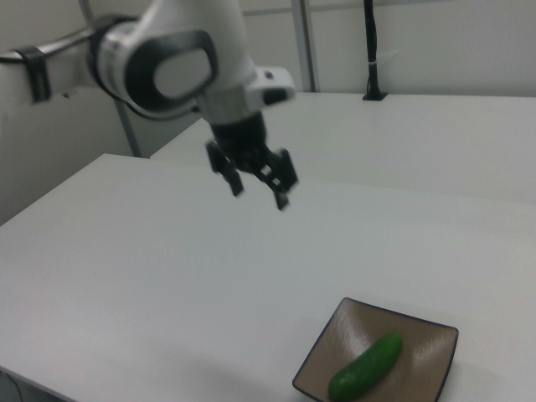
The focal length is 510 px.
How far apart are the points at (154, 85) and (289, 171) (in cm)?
23.7
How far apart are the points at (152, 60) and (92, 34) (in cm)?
11.9
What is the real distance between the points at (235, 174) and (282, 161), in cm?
12.6
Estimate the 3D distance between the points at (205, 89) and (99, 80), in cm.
12.6
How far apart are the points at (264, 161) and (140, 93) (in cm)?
21.5
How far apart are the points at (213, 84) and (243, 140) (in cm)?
9.3
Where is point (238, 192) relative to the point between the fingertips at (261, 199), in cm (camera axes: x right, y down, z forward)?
-3.8, -1.2, 1.9
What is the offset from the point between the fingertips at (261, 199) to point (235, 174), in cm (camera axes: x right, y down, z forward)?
-4.1, -4.0, 0.5
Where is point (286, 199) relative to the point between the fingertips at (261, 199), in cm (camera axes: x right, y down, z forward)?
3.6, 0.0, -4.7
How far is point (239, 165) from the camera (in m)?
0.749
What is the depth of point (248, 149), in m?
0.693
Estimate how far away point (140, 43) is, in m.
0.541
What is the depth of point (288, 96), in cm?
66.0
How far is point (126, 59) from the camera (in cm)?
54.1
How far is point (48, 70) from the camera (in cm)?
58.9
